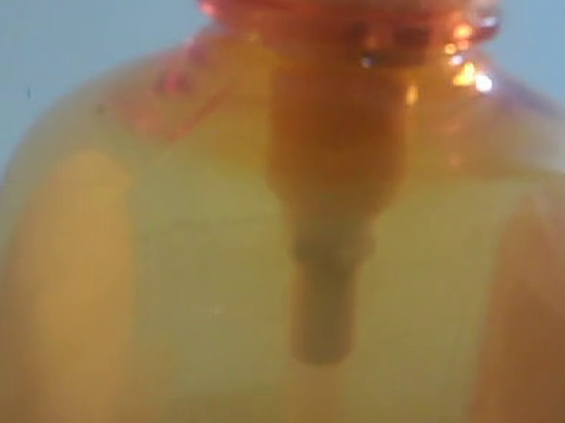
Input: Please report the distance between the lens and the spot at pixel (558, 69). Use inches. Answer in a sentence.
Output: By my estimate, the spot at pixel (558, 69) is 23.5 inches from the camera.
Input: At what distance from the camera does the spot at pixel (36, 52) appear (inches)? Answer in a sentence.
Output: The z-distance from the camera to the spot at pixel (36, 52) is 14.4 inches.
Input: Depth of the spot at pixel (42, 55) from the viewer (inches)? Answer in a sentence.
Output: The z-distance from the camera to the spot at pixel (42, 55) is 14.5 inches.
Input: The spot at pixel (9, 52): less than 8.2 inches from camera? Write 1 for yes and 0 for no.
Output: 0
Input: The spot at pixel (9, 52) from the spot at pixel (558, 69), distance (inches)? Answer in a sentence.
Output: Taking depth into account, the spot at pixel (9, 52) and the spot at pixel (558, 69) are 17.6 inches apart.
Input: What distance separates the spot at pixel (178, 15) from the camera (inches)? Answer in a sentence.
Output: The scene depth at the spot at pixel (178, 15) is 15.4 inches.
